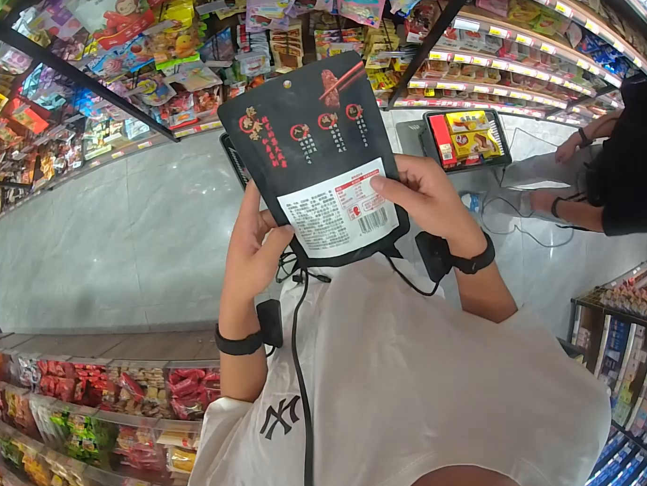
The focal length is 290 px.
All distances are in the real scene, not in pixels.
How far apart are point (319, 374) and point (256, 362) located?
12.4cm

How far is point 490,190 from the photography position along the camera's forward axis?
1.269 metres

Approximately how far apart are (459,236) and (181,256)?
1444 millimetres

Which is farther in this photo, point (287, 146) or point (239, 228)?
point (239, 228)

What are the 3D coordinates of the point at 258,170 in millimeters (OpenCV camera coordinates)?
(-70, -78, 299)

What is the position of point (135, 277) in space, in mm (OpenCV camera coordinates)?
(-1064, 184, 1374)

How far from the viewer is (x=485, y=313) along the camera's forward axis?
1.134ft

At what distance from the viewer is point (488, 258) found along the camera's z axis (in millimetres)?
322

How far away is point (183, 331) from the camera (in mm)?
1411

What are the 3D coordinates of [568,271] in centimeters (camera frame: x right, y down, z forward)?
(152.6, 15.1, 131.1)

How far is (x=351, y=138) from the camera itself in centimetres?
28.2

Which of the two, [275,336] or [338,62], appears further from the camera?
[275,336]

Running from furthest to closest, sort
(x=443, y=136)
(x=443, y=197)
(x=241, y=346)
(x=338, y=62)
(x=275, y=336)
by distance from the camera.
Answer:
(x=443, y=136) > (x=275, y=336) > (x=241, y=346) > (x=443, y=197) > (x=338, y=62)

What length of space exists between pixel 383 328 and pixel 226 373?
213 millimetres

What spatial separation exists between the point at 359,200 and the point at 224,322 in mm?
213

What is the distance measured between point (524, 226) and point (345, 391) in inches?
61.98

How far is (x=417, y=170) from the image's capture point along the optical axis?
298 mm

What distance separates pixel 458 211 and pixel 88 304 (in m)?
1.955

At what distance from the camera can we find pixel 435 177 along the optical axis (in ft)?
0.962

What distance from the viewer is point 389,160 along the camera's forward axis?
0.303 meters

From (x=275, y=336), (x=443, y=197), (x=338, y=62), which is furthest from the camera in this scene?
(x=275, y=336)

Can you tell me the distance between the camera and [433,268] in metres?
0.377

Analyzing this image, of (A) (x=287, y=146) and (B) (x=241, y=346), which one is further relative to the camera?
(B) (x=241, y=346)
